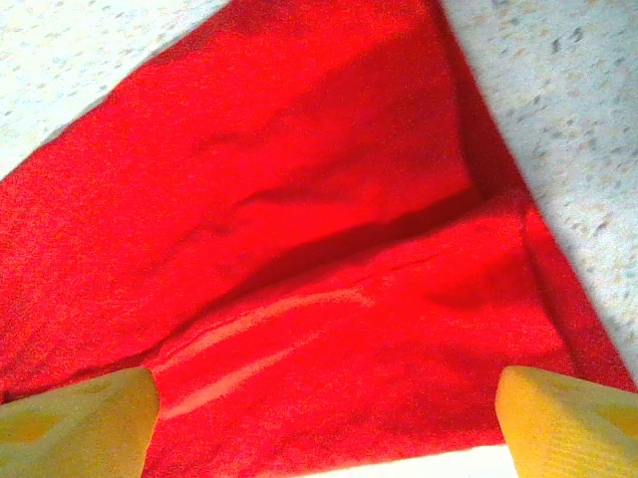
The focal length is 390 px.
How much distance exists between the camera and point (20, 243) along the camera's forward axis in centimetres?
25.7

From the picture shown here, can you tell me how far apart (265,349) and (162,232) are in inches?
3.29

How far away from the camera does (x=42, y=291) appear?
0.26 metres

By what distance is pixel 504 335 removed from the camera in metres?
0.15

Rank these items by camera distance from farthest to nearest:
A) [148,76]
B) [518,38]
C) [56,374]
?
1. [56,374]
2. [148,76]
3. [518,38]

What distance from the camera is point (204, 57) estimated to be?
0.589 feet

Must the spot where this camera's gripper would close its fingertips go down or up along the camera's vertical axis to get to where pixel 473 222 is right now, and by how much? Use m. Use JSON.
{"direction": "up", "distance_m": 0.042}

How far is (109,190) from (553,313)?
0.739 ft

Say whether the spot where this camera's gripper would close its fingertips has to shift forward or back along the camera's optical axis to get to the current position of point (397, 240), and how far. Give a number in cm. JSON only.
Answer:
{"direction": "forward", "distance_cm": 6.4}

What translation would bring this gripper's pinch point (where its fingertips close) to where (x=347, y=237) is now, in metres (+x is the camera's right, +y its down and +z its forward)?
(0.010, -0.037, 0.073)

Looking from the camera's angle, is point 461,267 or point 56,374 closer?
point 461,267

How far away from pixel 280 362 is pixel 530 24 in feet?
0.56

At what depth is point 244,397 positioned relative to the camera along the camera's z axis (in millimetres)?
203

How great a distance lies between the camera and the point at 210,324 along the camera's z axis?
0.629 feet

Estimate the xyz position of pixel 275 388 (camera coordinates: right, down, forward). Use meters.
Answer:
(-0.022, 0.073, 0.194)

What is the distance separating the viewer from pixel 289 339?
0.599 ft

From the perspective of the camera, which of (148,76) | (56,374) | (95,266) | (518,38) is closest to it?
(518,38)

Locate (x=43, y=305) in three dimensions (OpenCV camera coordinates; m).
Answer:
(-0.187, 0.042, 0.260)

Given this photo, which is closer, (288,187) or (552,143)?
(552,143)

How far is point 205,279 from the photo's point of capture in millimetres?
200

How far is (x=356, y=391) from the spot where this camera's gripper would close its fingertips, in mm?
92

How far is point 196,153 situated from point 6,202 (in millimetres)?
158

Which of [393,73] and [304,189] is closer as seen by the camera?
[393,73]

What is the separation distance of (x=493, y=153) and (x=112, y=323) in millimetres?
227

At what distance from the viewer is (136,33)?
0.20 metres

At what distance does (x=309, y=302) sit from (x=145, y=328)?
0.367ft

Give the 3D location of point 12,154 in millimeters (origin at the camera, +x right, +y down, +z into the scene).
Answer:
(-204, -58, 255)
